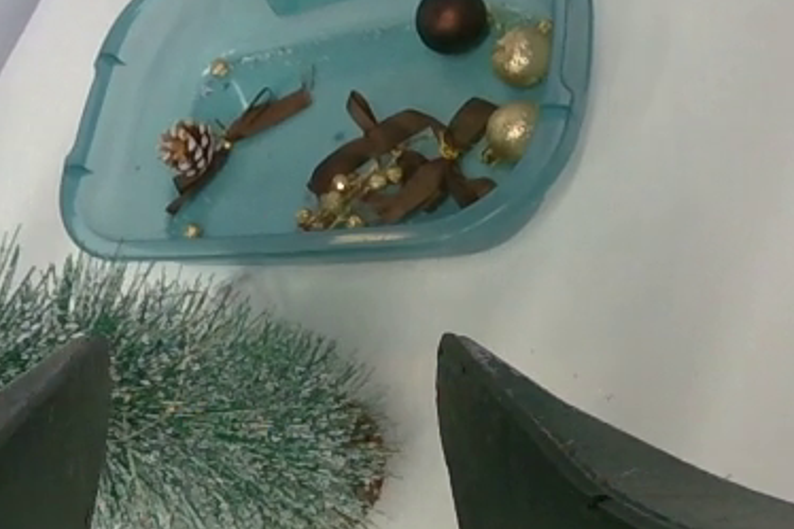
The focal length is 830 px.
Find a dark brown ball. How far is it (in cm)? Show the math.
Pixel: (451, 15)
Edge pixels: (417, 19), (487, 19)
Size in the image = 487 - 417 = 70 px
True size: about 4.6 cm
Distance = focal length * true size / size in the image = 830 * 4.6 / 70 = 54.5 cm
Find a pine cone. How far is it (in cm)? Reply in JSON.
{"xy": [190, 145], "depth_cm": 63.5}
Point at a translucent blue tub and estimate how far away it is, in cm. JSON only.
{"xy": [226, 62], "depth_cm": 69.3}
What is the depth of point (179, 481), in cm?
32.1
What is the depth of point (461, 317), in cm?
50.3
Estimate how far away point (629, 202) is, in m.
0.478
